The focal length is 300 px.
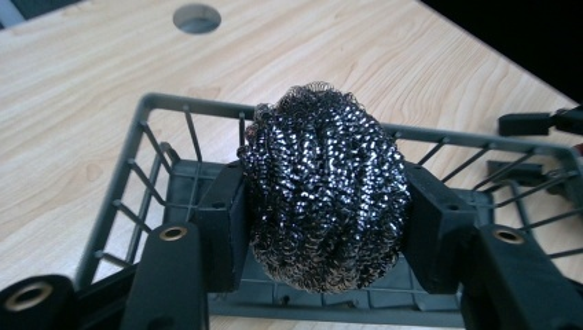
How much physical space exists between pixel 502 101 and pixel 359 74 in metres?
0.163

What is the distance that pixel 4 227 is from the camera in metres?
0.199

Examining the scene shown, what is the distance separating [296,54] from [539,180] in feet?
0.803

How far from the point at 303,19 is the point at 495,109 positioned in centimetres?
23.3

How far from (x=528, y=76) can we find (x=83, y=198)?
1.548 ft

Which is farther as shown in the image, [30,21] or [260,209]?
[30,21]

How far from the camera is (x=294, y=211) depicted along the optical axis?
0.248ft

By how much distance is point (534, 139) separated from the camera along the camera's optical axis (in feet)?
0.999

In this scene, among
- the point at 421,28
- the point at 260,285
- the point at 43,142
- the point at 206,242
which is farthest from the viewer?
the point at 421,28

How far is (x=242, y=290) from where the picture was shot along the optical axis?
0.187 m

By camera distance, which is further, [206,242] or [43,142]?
[43,142]

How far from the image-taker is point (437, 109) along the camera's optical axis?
0.305 metres

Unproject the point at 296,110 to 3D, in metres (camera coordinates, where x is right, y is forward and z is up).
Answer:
(0.001, 0.086, 0.016)

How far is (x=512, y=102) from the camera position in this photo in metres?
0.327

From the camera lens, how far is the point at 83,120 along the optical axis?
0.243 m

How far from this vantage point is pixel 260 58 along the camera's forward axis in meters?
0.304

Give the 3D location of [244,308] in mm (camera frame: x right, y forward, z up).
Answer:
(-29, 183, -88)

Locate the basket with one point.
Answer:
(165, 109)
